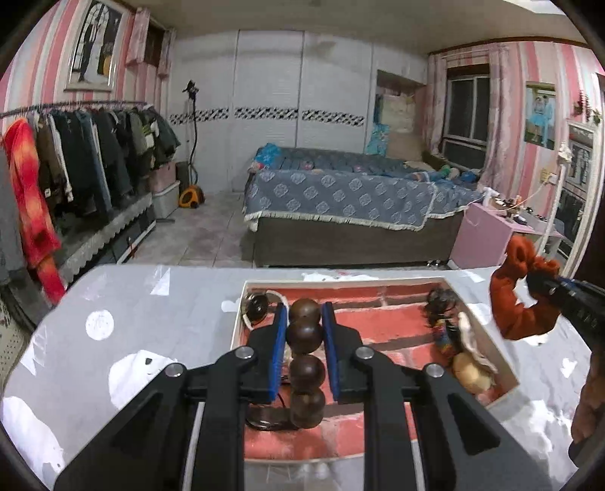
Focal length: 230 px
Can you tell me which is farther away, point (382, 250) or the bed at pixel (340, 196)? point (382, 250)
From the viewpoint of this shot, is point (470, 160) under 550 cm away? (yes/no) yes
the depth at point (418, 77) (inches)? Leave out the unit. 101.8
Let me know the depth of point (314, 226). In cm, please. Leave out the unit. 149.1
